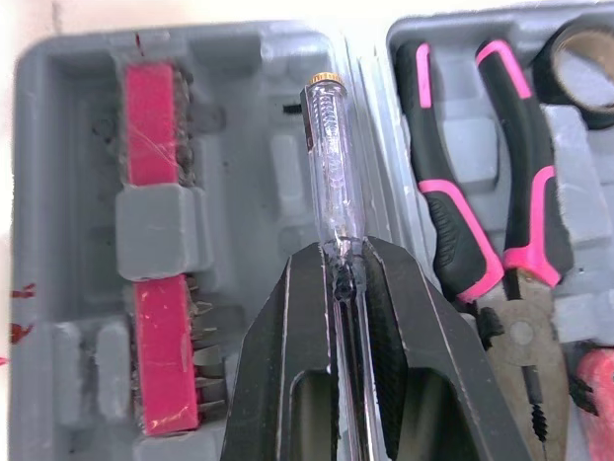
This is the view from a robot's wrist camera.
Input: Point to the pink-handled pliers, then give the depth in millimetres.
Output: x=448, y=224, 129 millimetres
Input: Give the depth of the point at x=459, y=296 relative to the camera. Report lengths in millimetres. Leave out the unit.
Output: 127
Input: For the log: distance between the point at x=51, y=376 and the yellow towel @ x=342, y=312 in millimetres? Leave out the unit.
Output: no yellow towel visible
